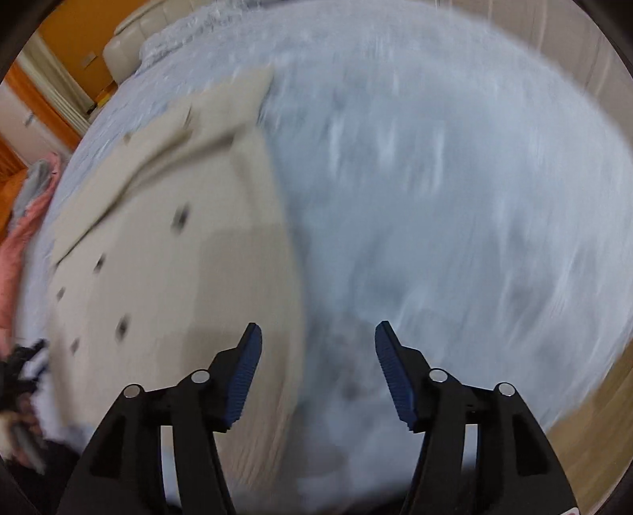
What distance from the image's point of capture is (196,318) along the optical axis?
0.566 feet

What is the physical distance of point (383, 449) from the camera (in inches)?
4.57

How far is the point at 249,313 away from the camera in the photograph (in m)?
0.165

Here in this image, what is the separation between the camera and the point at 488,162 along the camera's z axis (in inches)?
6.85

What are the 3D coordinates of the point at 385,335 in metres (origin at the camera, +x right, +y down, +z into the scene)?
(0.030, 0.034, 0.101)

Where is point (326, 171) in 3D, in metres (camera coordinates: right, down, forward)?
(0.008, -0.073, 0.202)

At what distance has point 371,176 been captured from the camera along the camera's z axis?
0.628 feet

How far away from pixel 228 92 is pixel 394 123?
0.880 feet

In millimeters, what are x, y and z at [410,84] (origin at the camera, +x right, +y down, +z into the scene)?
(115, -215, 234)

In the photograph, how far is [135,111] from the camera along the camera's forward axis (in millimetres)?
446

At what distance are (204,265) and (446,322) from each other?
18.6 cm

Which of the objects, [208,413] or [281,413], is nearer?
[208,413]

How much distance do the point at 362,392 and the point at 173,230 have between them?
8.61 inches

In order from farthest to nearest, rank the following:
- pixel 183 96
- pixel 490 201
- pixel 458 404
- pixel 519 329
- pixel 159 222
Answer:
1. pixel 183 96
2. pixel 159 222
3. pixel 490 201
4. pixel 519 329
5. pixel 458 404

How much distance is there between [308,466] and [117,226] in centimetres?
34.2

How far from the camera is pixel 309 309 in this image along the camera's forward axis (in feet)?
0.531

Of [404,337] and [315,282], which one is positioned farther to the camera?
[315,282]

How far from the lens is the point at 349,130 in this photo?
0.713 ft

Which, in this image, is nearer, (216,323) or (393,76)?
(216,323)

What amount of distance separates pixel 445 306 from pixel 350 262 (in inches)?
2.80

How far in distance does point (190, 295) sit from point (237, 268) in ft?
0.159

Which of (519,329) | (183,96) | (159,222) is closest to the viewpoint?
(519,329)

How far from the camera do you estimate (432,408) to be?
61 millimetres
